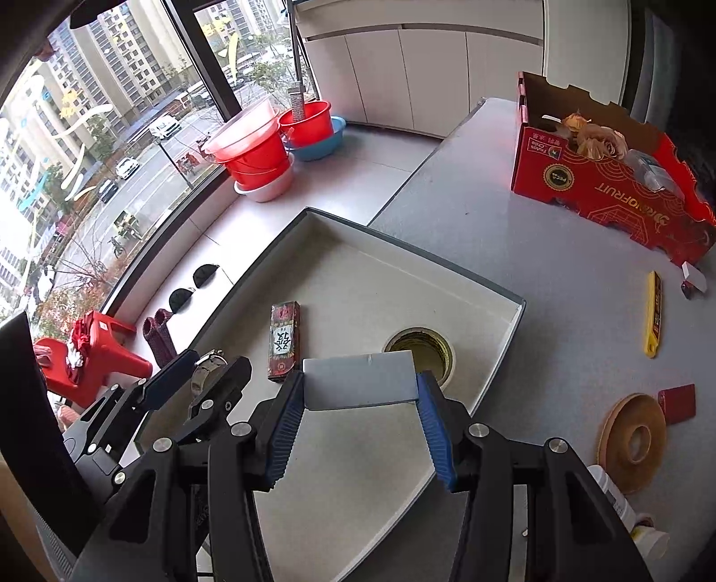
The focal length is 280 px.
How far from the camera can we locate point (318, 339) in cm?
21.5

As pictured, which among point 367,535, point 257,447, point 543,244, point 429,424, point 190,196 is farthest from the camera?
point 190,196

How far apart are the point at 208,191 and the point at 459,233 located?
135.1 centimetres

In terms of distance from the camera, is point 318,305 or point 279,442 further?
point 318,305

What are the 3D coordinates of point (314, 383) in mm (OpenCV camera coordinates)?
(-21, 34, 119)

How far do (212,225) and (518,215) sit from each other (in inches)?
55.37

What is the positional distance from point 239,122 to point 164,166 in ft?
1.67

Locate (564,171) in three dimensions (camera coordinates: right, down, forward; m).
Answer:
(0.200, -0.132, 0.192)

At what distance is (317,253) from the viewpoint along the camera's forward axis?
0.26 m

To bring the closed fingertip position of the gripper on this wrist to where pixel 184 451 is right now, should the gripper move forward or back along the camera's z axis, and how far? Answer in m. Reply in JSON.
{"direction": "back", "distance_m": 0.064}

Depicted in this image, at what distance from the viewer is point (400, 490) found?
15.3 centimetres

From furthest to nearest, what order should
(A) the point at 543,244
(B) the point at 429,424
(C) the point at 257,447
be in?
(A) the point at 543,244, (B) the point at 429,424, (C) the point at 257,447

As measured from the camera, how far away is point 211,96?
2.972 ft

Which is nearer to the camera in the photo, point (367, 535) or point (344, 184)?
point (367, 535)

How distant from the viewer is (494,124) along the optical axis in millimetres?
324

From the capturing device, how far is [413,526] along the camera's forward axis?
0.14 metres

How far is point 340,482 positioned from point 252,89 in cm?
167.3

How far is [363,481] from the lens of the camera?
160 mm

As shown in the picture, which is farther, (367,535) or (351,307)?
(351,307)

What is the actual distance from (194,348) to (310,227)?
15.3cm

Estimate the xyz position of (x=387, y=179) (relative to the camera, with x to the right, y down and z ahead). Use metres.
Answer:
(0.112, -0.544, 1.099)

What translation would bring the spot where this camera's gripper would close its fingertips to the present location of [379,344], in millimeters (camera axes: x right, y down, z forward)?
(13, -8, 75)

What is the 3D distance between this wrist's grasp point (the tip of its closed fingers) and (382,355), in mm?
17

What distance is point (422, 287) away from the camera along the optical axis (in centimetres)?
22.1

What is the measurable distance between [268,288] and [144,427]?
18.2 cm

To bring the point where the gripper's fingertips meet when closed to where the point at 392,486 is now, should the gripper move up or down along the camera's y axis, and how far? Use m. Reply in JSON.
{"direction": "down", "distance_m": 0.084}

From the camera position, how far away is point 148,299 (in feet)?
3.63
